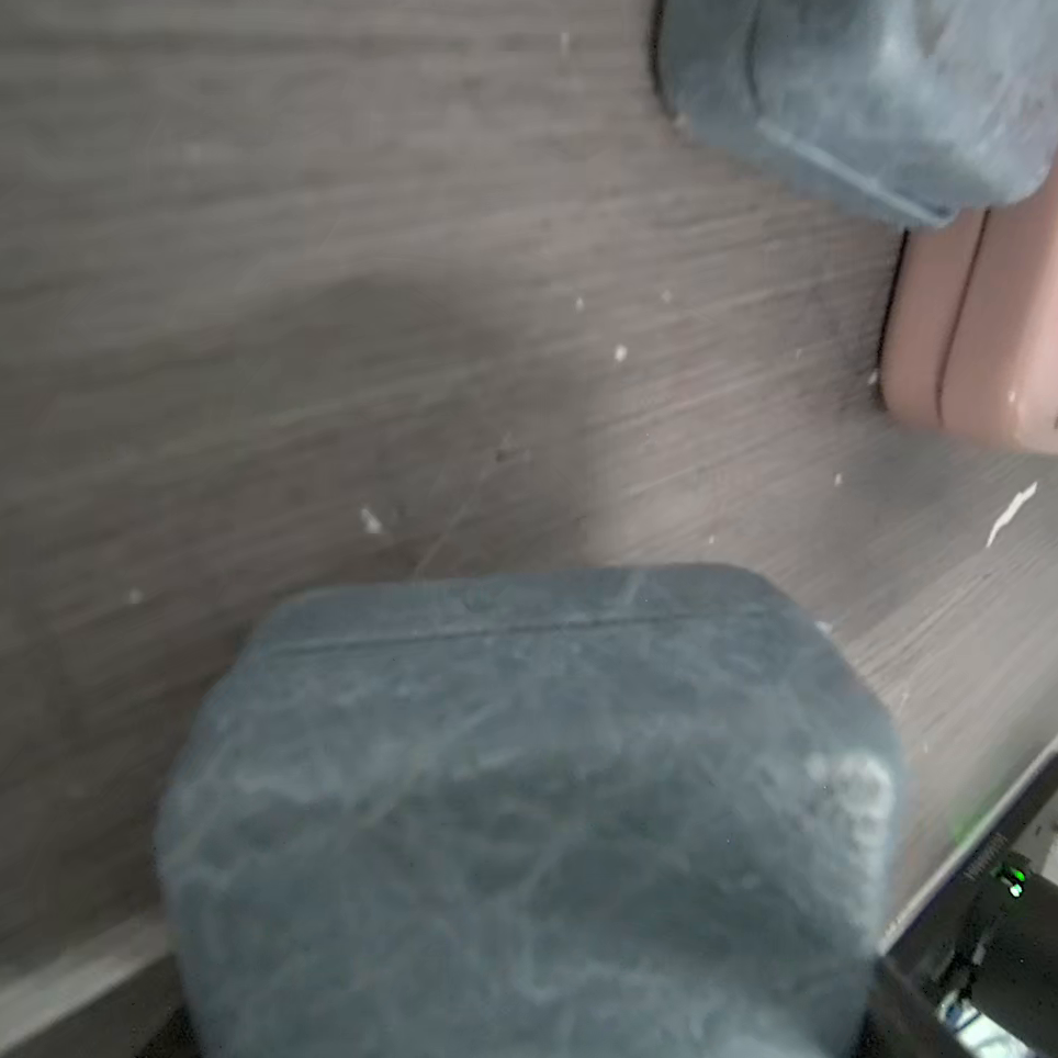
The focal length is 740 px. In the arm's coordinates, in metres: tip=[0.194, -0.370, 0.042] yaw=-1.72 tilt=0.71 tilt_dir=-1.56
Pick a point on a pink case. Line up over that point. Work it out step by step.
Pink case: at (1032, 285)
Where the gripper would land: (424, 871)
Offset right in the picture ≈ 0.115 m
Offset up in the picture ≈ 0.079 m
Picture right, in the arm's axes = (cos(yaw), sin(yaw)) = (cos(-1.72), sin(-1.72)) = (-0.149, -0.989)
Picture up, in the arm's axes = (-sin(yaw), cos(yaw)) = (0.989, -0.149)
Move = offset right × picture right + offset up × picture up = 0.115 × (-0.149, -0.989) + 0.079 × (0.989, -0.149) = (0.061, -0.126) m
New position = tip + move = (0.194, -0.370) + (0.061, -0.126) = (0.255, -0.496) m
Distance to move = √(0.061² + (-0.126)²) = 0.140 m
Lined up already (within 0.02 m)? 0.140 ≥ 0.02, so no
